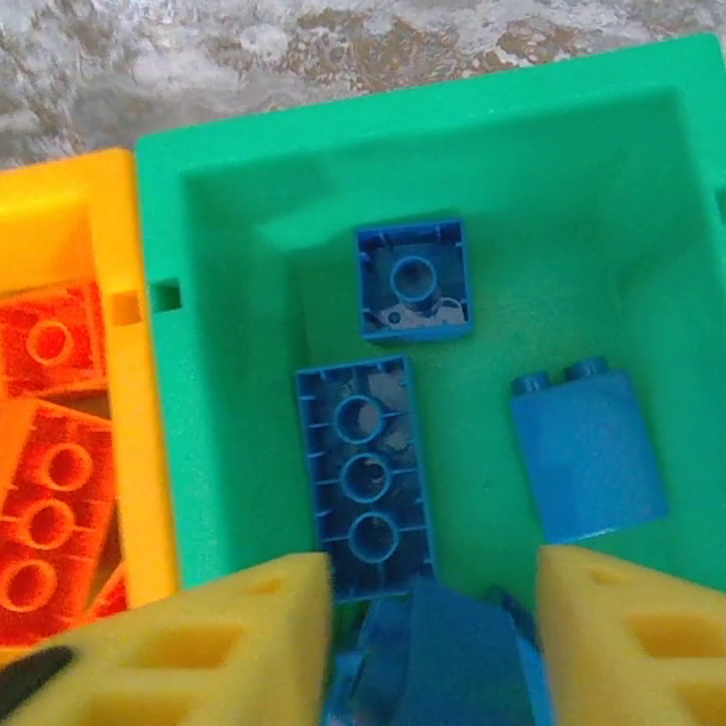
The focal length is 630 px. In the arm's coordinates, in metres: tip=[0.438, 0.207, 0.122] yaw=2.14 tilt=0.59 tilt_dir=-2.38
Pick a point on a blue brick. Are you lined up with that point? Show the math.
Blue brick: at (413, 266)
Going straight down, the gripper lands at: (473, 504)
Gap right in the image: about -0.014 m
Gap up in the image: about 0.069 m
Image right, in the arm's axes = (cos(yaw), sin(yaw)) = (cos(2.14), sin(2.14)) = (-0.539, 0.842)
Image up, in the arm's axes = (-sin(yaw), cos(yaw)) = (-0.842, -0.539)
Move = gap right * image right + gap up * image up = -0.014 * (-0.539, 0.842) + 0.069 * (-0.842, -0.539) = (-0.051, -0.049) m
New position = tip + move = (0.438, 0.207) + (-0.051, -0.049) = (0.387, 0.158) m
Length of the move = sqrt((-0.051)^2 + (-0.049)^2) = 0.071 m
Lined up (within 0.02 m)? 0.071 >= 0.02, so no
